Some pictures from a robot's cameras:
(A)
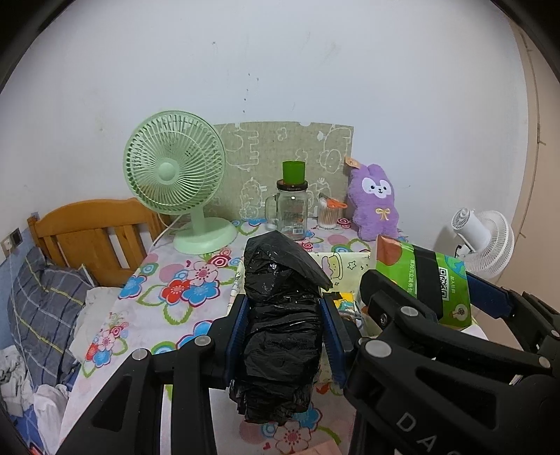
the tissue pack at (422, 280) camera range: 10.8 cm
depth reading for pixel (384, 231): 51.8 cm
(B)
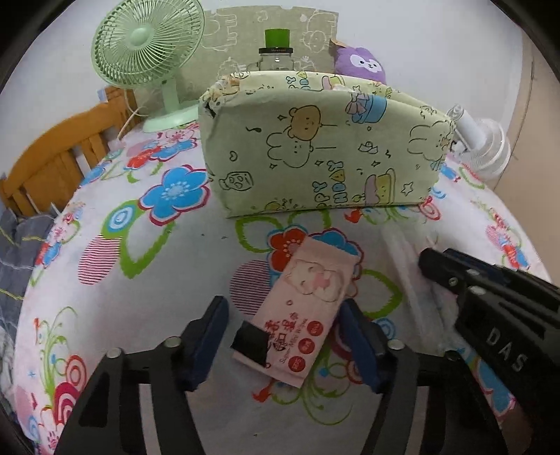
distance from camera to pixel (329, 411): 8.6 cm
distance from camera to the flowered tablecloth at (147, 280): 13.4 cm
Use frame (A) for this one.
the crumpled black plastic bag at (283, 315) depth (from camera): 10.1 cm
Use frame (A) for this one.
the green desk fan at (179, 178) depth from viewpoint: 34.9 cm
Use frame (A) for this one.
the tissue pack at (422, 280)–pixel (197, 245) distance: 47.1 cm
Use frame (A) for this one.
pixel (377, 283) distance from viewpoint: 9.8 cm
